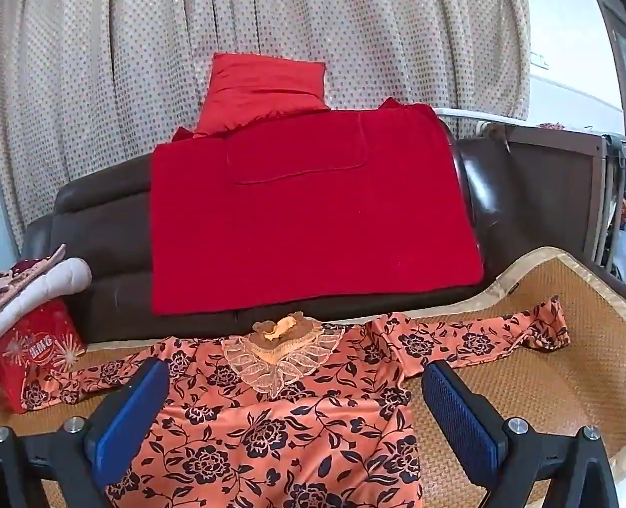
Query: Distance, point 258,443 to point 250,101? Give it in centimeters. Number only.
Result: 98.2
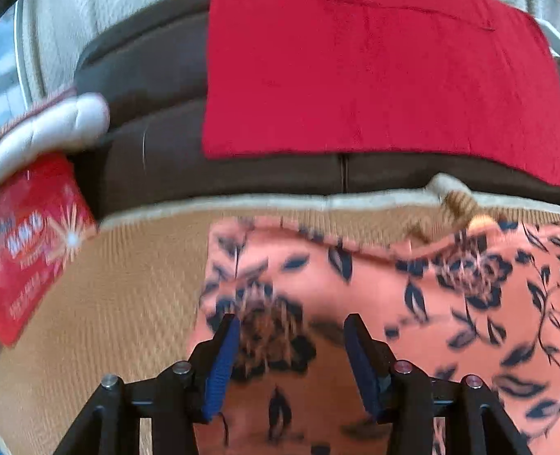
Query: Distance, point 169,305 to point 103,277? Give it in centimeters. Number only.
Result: 15.2
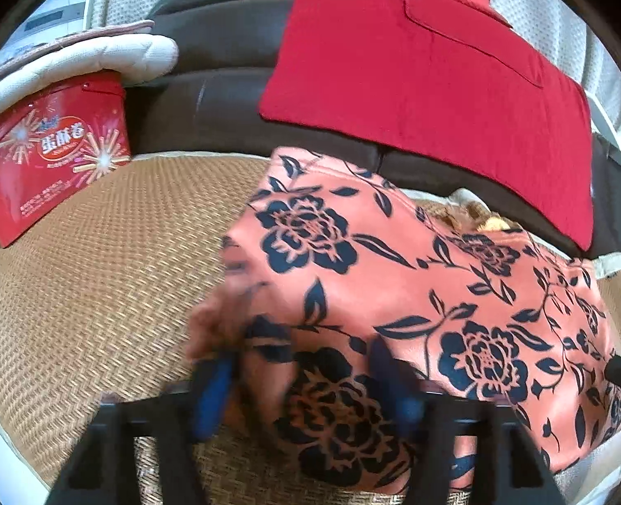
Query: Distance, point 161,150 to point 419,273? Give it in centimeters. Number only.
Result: 48.2
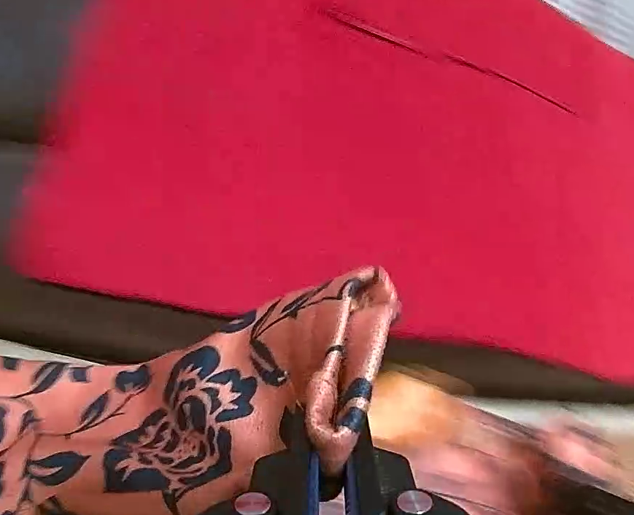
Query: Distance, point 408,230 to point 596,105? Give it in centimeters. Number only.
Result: 34.5
